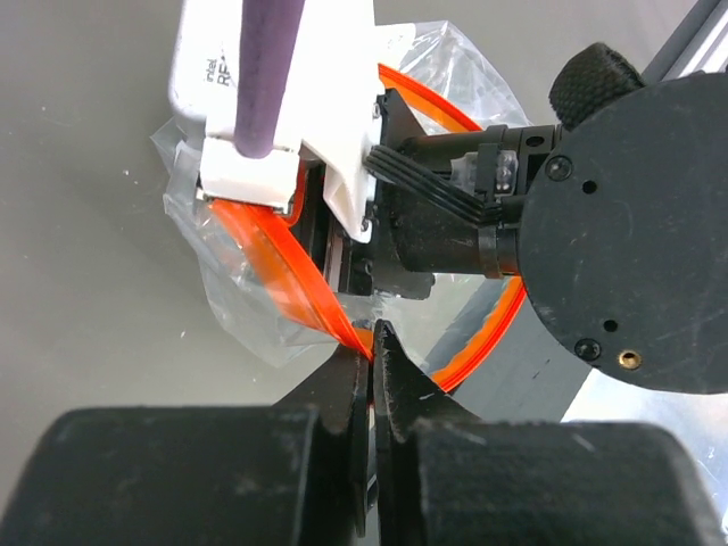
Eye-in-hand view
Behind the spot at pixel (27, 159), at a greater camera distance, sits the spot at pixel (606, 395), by 8.7 in.
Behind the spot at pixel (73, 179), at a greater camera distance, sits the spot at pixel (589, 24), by 6.9 in.
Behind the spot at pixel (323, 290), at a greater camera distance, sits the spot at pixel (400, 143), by 2.4 in.
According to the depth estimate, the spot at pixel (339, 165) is 4.8 in from the camera.
